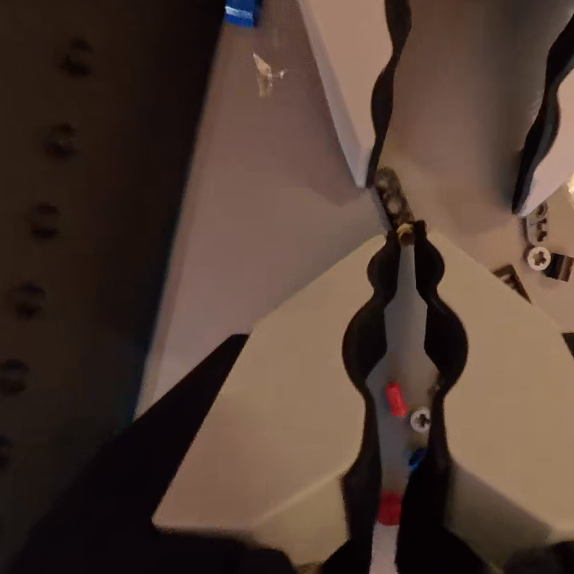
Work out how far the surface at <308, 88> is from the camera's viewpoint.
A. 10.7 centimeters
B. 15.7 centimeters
B
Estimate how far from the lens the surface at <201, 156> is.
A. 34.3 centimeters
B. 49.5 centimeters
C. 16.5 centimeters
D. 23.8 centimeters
C
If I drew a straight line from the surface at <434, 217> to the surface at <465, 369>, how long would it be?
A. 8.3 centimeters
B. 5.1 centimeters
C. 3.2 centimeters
A
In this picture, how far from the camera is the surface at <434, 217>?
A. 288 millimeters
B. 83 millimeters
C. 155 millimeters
C
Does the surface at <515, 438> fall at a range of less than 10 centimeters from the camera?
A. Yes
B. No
A
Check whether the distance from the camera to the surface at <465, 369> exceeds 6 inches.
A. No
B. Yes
A
